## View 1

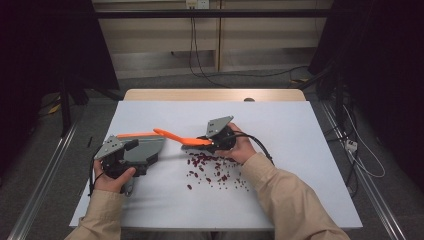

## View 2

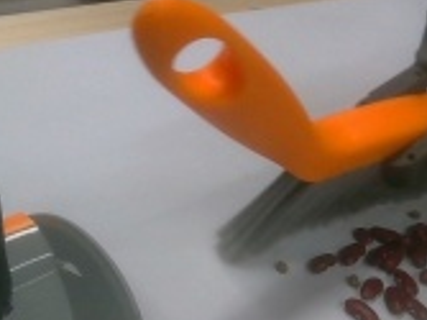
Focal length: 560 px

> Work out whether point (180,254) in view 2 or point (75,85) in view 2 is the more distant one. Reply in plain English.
Point (75,85) in view 2, by depth.
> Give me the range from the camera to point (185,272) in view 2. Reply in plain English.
The camera is 241 millimetres from point (185,272) in view 2.
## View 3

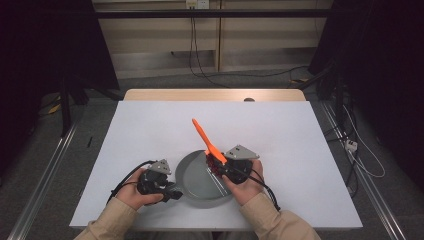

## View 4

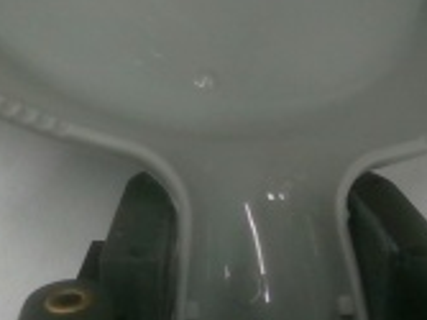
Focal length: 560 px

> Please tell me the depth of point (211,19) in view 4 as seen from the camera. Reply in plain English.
Point (211,19) in view 4 sits about 126 millimetres away.
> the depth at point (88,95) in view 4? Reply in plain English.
Somewhere near 106 millimetres.
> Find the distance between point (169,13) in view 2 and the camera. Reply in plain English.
Looks like 148 millimetres.
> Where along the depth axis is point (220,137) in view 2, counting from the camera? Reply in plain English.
Around 333 millimetres.
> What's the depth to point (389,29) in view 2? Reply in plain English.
It's 525 millimetres away.
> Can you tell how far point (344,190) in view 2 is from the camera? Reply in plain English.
306 millimetres, roughly.
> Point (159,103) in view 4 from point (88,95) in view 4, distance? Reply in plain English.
Close to 14 millimetres.
